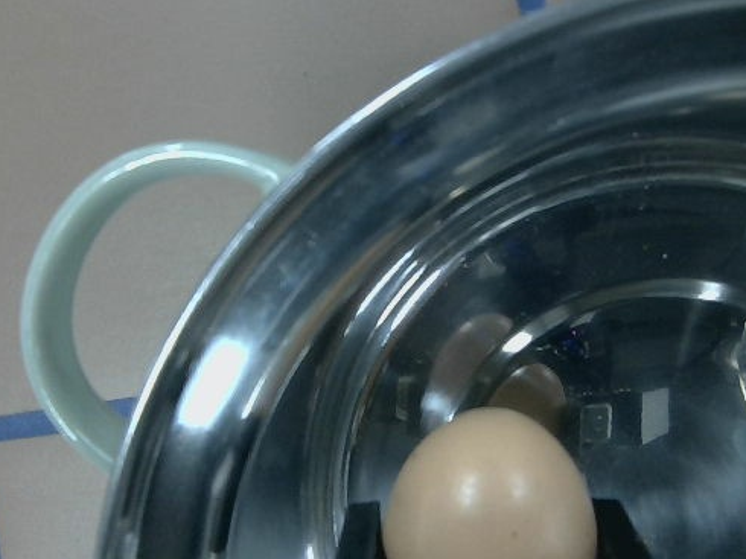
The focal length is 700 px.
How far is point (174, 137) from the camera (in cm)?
25.6
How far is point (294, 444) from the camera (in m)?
0.157
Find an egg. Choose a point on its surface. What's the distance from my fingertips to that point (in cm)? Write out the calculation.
Where the fingertips would meet: at (481, 546), depth ≈ 16.0 cm
Egg: at (489, 523), depth ≈ 13.3 cm
Forward = object depth − fingertip depth = 13.3 − 16.0 = -2.7 cm
Right of the fingertips ≈ -0.1 cm
Down from the fingertips ≈ -1.5 cm
Total distance = √(forward² + right² + down²) = √((-2.7)² + (-0.1)² + (-1.5)²) = 3.1 cm
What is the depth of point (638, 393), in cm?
20.3
